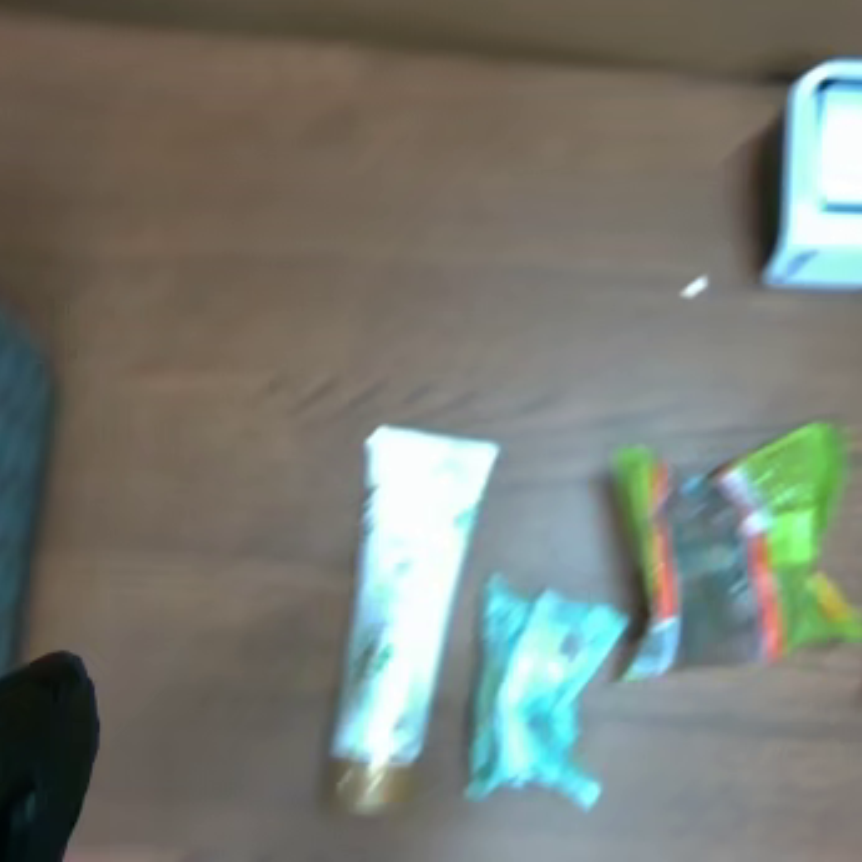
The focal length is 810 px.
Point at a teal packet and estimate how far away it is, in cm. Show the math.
Position in the image: (549, 636)
Opposite edges: (538, 784), (555, 593)
Span in the image = sqrt((555 - 538)^2 + (784 - 593)^2) = 192 px
Physical span ≈ 10.4 cm
Depth = focal length * physical span / span in the image = 810 * 10.4 / 192 = 43.9 cm
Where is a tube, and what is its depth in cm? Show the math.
Position in the image: (427, 472)
Opposite edges: (374, 813), (434, 434)
Span in the image = sqrt((434 - 374)^2 + (813 - 434)^2) = 384 px
Physical span ≈ 21.7 cm
Depth = focal length * physical span / span in the image = 810 * 21.7 / 384 = 45.8 cm
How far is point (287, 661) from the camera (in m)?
0.485
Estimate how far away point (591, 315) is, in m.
0.550
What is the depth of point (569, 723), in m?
0.471
